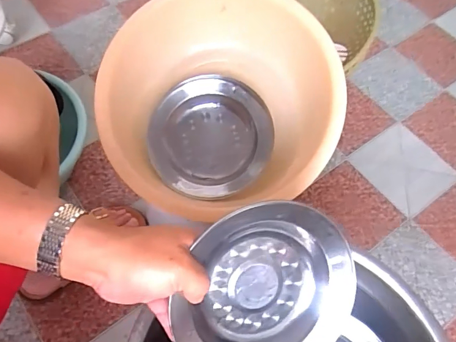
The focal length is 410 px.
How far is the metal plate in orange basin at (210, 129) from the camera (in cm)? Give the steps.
Edges: (146, 138), (274, 138)
Physical size ≈ 19.9 cm
Apparent size = 274 - 146 = 128 px
Depth = focal length * physical size / apparent size = 410 * 19.9 / 128 = 63.7 cm
